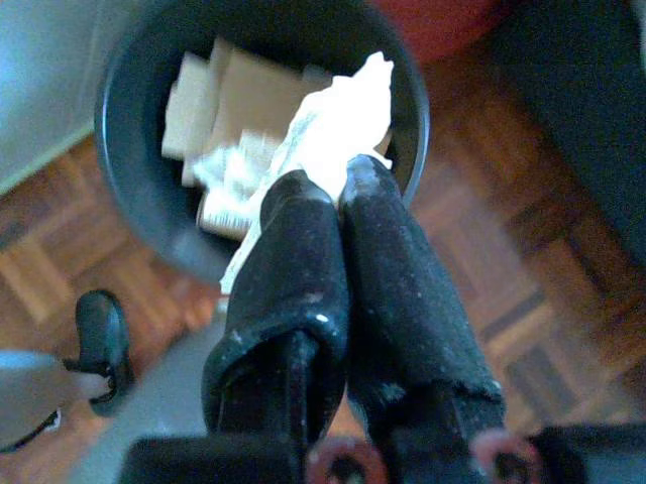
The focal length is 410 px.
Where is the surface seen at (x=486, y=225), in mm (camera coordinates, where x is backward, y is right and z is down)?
(-672, 268, -19)

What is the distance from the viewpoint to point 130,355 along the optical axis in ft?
2.083

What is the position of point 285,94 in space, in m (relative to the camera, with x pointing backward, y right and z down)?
(-0.437, -0.041, -0.153)

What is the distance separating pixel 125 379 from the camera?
2.063 ft

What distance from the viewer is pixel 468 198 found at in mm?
671

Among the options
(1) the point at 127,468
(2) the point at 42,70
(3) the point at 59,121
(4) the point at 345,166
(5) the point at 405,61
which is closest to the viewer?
(1) the point at 127,468

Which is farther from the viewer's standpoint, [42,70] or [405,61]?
[42,70]

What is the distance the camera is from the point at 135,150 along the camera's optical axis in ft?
1.287

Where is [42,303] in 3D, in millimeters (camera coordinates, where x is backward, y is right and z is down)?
(-636, -440, 103)

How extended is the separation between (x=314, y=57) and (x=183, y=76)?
13.8 centimetres

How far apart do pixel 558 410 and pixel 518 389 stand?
0.246ft

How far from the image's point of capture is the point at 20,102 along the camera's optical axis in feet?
1.590

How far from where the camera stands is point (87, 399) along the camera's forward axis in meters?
0.628

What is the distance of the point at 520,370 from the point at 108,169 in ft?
2.193

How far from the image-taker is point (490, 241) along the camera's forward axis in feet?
2.206

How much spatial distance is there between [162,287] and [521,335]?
0.584 meters

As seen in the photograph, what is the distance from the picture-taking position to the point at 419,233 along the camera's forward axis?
0.217 ft

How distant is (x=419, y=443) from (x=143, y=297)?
25.32 inches

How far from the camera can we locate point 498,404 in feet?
0.210

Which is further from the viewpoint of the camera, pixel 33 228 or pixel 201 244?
pixel 33 228

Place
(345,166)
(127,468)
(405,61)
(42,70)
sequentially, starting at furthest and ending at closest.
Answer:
(42,70) > (405,61) > (345,166) > (127,468)

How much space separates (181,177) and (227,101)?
98 mm

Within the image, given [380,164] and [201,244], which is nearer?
[380,164]
